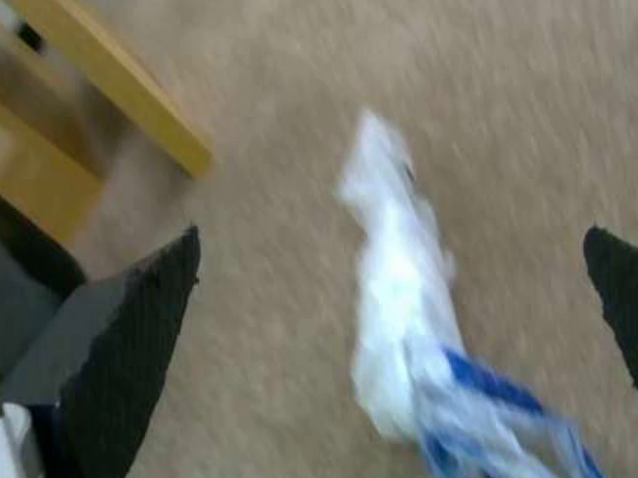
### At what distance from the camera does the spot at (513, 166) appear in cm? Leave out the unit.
31.4

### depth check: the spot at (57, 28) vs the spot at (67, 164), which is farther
spot at (67, 164)

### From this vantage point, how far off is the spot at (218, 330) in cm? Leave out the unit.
42.8

